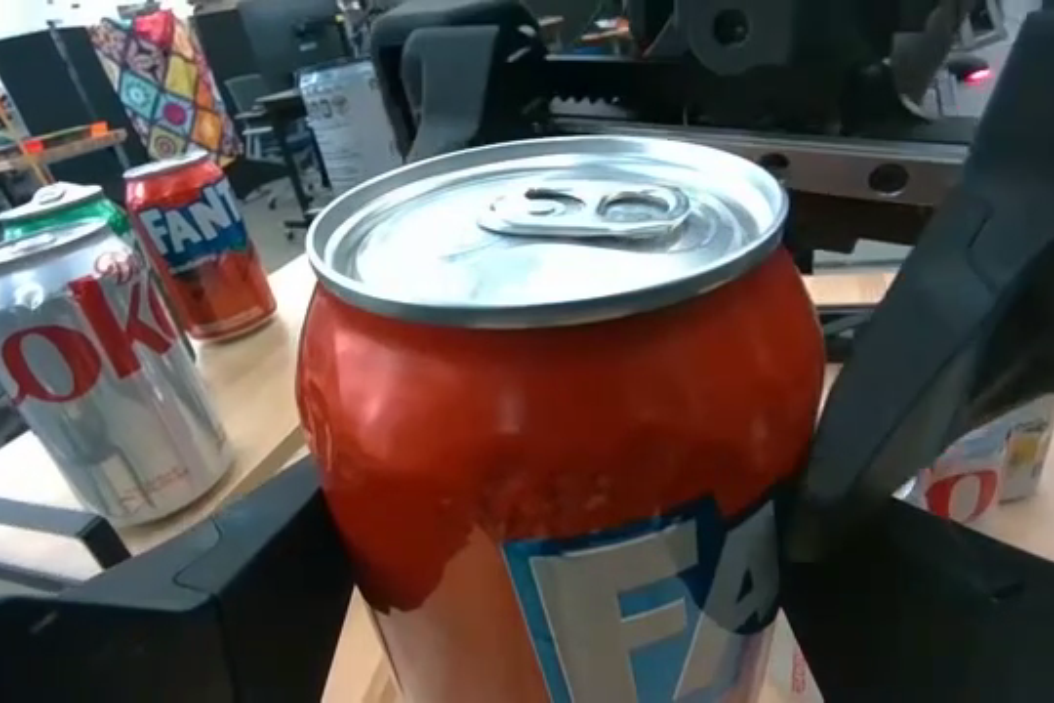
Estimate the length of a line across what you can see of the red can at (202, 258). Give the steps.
Actual size ≈ 12.0 cm
Opposite edges: (166, 160), (231, 336)
Size in pixels = √((231 − 166)² + (336 − 160)²) = 188 px
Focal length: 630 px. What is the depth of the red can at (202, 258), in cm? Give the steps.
Distance from the camera = focal length × actual size / size in pixels = 630 × 12.0 / 188 = 40.2 cm
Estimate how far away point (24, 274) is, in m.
0.224
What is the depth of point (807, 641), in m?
0.087
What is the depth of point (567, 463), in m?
0.056
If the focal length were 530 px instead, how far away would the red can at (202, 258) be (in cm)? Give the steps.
Distance from the camera = focal length × actual size / size in pixels = 530 × 12.0 / 188 = 33.8 cm
